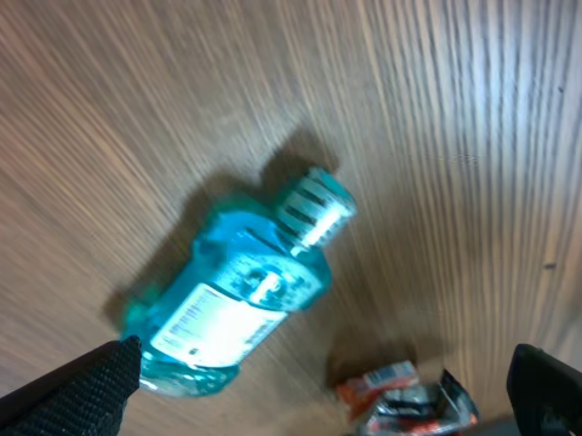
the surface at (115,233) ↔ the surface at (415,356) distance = 28.4 centimeters
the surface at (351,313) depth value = 29.9 centimeters
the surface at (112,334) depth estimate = 26.2 centimeters
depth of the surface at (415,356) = 36.2 centimeters
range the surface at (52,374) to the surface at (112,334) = 20.4 centimeters
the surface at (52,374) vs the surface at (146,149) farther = the surface at (146,149)
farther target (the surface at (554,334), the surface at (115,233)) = the surface at (554,334)
